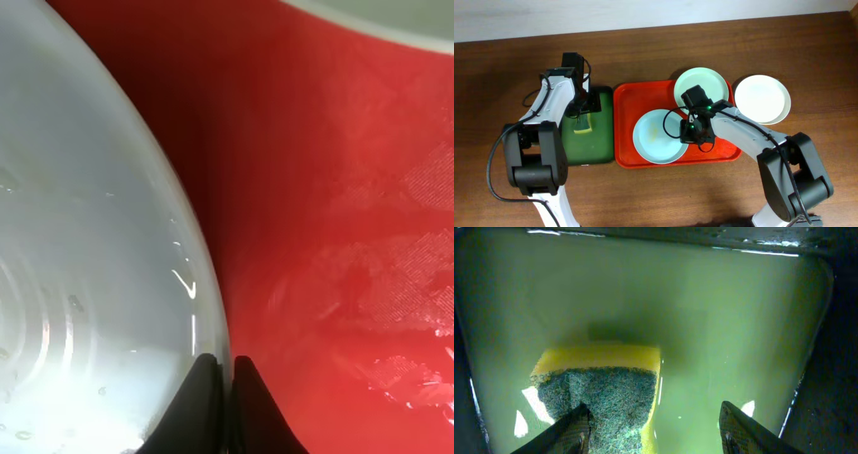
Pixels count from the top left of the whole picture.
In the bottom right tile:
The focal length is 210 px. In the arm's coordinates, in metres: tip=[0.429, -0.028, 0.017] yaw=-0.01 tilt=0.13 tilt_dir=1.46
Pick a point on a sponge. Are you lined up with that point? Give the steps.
Sponge: at (602, 385)
Spot straight below the gripper: (654, 413)
Offset right in the image: about -0.022 m
Offset up in the image: about 0.017 m
Image right, in the arm's axes = (cos(yaw), sin(yaw)) = (cos(-0.01), sin(-0.01)) = (1.000, -0.010)
Image up, in the arm's axes = (-sin(yaw), cos(yaw)) = (0.010, 1.000)
Move = offset right * image right + offset up * image up = -0.022 * (1.000, -0.010) + 0.017 * (0.010, 1.000) = (-0.022, 0.017) m
New position = tip + move = (0.429, -0.028) + (-0.022, 0.017) = (0.407, -0.011) m
Length of the move = sqrt((-0.022)^2 + 0.017^2) = 0.028 m
Lined up (within 0.02 m)? 0.028 >= 0.02, so no
